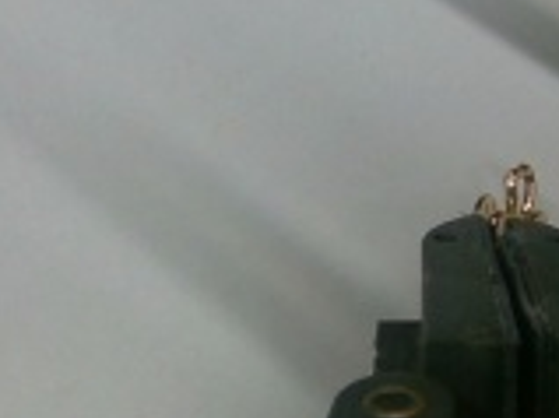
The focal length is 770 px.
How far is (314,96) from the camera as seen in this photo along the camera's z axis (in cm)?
13.3

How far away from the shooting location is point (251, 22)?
142mm

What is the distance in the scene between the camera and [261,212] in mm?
123

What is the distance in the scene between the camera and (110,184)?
128 millimetres

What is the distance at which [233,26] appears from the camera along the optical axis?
142 mm

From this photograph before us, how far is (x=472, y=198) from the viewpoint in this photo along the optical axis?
12.1 centimetres

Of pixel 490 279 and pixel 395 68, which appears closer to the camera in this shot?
pixel 490 279

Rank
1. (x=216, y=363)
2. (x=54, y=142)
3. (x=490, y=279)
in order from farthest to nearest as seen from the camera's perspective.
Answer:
1. (x=54, y=142)
2. (x=216, y=363)
3. (x=490, y=279)

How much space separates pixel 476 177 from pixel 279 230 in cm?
3.3

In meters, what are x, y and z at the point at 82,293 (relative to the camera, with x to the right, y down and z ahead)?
(-0.028, 0.013, 0.120)

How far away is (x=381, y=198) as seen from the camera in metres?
0.12

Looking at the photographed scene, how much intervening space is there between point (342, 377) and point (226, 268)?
0.081 feet

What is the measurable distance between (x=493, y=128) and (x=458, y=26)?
23 mm

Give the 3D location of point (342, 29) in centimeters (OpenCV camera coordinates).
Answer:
(1.2, -3.2, 13.9)

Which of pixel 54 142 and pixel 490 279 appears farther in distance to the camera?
pixel 54 142

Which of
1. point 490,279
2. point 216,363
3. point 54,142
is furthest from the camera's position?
point 54,142

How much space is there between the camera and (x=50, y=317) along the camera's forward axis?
0.387 feet

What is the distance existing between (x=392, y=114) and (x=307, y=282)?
3.4 cm

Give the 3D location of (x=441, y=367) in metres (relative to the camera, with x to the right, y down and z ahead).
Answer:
(0.016, 0.015, 0.071)

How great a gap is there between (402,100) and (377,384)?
72mm

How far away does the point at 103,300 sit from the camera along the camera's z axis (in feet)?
0.39

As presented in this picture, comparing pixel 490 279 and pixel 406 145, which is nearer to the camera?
pixel 490 279
